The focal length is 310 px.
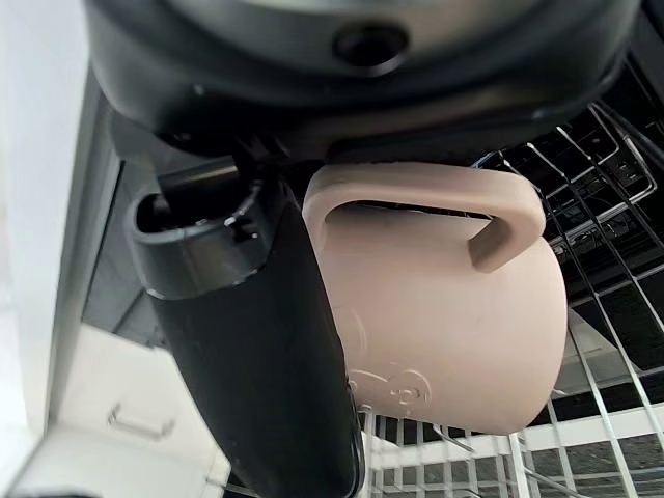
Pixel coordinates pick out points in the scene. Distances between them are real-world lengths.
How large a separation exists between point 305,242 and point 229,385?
0.033 m

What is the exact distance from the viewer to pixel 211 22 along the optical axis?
0.131 feet

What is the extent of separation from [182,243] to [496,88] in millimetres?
53

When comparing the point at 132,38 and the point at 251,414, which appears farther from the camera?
the point at 251,414

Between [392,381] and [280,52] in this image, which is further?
[392,381]

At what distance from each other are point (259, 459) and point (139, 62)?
81 millimetres

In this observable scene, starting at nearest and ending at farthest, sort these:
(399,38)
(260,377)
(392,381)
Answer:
(399,38) < (260,377) < (392,381)

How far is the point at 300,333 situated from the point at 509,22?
0.058m

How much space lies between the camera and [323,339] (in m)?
0.069

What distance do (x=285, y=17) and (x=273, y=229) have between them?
0.099 feet

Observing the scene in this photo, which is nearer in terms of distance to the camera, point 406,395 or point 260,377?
point 260,377

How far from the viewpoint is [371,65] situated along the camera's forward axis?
44 millimetres

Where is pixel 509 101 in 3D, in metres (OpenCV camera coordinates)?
(0.026, -0.023, 0.046)

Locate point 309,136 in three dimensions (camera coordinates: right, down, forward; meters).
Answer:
(-0.004, -0.021, 0.054)

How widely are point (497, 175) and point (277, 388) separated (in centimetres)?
7.7

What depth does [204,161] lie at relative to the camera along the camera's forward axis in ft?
0.173

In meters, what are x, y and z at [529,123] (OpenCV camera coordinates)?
(0.031, -0.021, 0.049)

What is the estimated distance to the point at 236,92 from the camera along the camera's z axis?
0.151 feet

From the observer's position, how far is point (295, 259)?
0.060 metres

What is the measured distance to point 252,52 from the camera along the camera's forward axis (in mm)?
43

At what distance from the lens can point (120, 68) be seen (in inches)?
1.85

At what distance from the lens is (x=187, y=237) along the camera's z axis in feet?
0.164

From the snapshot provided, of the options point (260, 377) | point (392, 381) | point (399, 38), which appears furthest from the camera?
point (392, 381)
